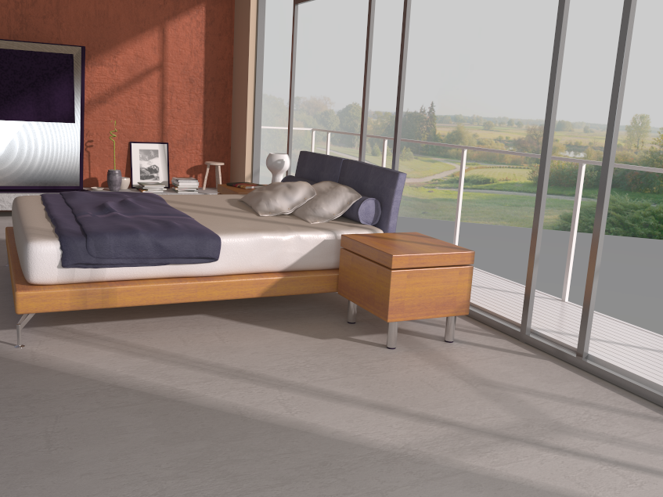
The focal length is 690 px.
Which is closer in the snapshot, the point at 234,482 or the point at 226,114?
the point at 234,482

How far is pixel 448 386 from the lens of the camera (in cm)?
349

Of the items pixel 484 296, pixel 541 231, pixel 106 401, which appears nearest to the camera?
pixel 106 401

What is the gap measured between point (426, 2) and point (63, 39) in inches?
714

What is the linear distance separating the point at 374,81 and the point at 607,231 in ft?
31.2

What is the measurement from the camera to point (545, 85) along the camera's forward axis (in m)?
23.3

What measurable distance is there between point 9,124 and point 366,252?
197 inches

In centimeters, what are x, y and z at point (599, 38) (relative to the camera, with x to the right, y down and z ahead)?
(870, -680, 2264)

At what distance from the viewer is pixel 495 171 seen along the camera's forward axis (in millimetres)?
24133

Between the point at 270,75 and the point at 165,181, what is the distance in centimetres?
1780

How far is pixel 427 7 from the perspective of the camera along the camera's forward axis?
23705 millimetres

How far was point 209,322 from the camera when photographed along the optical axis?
429cm

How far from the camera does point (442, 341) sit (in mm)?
4176

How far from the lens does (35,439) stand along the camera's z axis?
8.87ft

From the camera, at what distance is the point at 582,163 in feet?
15.6

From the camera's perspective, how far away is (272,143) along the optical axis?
2583 centimetres

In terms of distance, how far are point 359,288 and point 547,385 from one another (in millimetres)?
1202

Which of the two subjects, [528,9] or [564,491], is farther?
[528,9]

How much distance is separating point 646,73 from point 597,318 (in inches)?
814

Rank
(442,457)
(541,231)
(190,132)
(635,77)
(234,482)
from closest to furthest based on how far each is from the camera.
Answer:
(234,482) < (442,457) < (541,231) < (190,132) < (635,77)

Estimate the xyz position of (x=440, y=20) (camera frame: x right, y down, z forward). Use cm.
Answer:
(370, -774, 2368)

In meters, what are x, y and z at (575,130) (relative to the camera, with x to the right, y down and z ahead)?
(8.15, -3.95, 23.30)

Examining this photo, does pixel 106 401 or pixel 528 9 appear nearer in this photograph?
pixel 106 401
